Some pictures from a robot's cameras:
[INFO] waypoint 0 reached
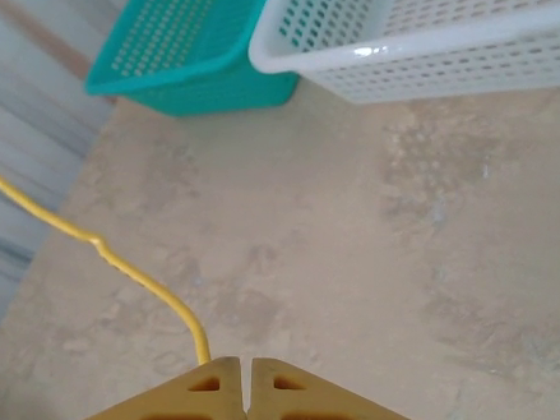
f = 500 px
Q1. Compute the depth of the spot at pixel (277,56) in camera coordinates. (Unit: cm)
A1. Approximately 38.0 cm.

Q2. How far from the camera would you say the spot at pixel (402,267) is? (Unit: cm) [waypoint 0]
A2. Around 35.5 cm.

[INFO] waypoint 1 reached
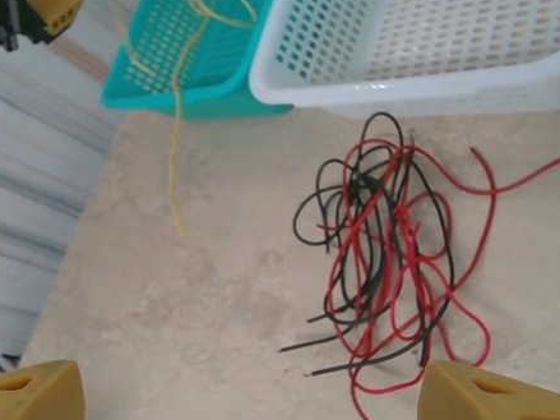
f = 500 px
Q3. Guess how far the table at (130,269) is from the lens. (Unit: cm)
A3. Maybe 62.3 cm.

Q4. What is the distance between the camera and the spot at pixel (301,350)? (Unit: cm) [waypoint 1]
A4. Maybe 43.0 cm.

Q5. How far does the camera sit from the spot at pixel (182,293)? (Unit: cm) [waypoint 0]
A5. Around 46.9 cm.

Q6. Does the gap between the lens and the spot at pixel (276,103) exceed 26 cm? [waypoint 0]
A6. Yes.

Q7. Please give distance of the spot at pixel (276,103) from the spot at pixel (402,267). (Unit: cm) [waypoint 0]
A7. About 22.9 cm apart.

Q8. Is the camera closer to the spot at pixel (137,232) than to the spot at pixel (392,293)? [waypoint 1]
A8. No.

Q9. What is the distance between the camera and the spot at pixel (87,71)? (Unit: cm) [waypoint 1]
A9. The depth is 79.7 cm.

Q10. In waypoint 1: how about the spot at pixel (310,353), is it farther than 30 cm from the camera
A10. Yes.

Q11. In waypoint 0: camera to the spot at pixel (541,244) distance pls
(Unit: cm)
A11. Looks like 31.0 cm.

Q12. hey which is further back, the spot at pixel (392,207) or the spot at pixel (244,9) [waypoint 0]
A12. The farther one is the spot at pixel (244,9).

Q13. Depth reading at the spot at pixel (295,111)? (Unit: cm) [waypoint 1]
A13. Somewhere near 54.3 cm.

